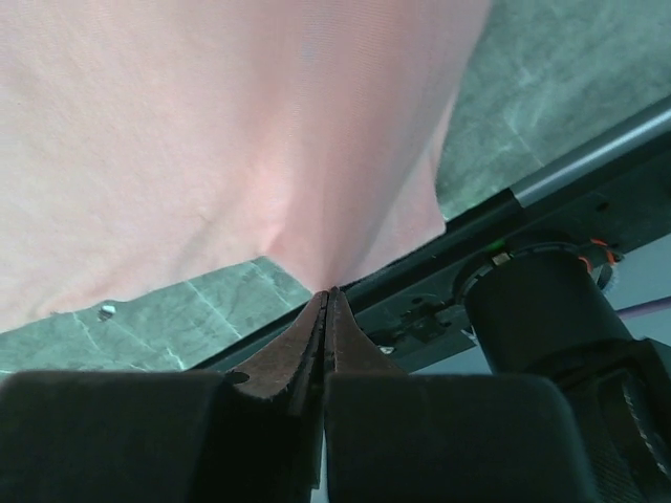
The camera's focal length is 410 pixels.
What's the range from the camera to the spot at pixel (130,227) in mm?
170 mm

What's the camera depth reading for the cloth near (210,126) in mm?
141 mm

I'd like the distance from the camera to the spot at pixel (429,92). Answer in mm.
145 mm

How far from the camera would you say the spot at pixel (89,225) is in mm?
165 mm

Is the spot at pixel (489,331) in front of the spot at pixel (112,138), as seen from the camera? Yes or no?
no

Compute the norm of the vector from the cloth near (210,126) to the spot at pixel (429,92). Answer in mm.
77 mm

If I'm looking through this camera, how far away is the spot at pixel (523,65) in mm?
144 mm

